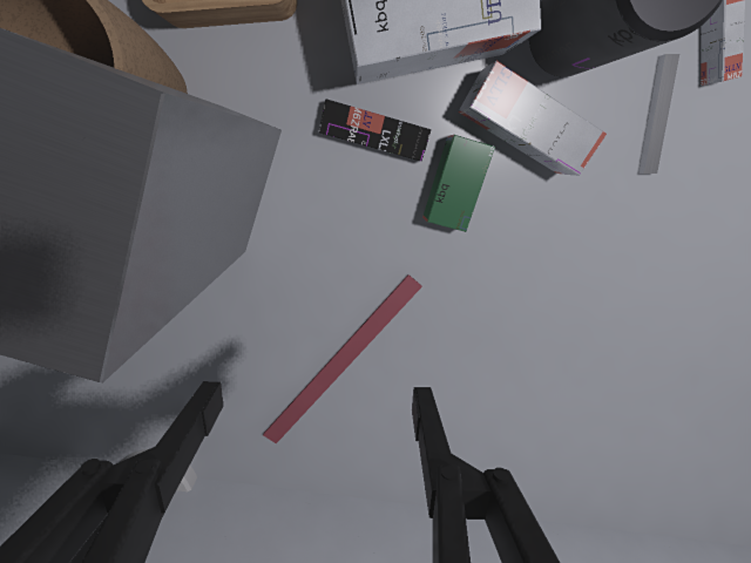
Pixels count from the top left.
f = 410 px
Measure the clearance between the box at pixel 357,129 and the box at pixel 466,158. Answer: 0.7 in
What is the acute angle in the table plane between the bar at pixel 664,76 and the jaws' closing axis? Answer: 87°
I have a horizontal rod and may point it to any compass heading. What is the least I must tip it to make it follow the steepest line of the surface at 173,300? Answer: 90°
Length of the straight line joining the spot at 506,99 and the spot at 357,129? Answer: 4.6 in
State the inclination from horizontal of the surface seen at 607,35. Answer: 90°
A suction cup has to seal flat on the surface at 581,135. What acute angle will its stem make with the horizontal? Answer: 90°
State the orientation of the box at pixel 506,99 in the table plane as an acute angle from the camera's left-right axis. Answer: 29°
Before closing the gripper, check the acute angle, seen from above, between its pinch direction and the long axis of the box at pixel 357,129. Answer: 13°
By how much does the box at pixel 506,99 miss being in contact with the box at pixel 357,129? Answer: 1.1 in
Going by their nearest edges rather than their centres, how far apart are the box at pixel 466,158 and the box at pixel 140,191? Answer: 5.4 in
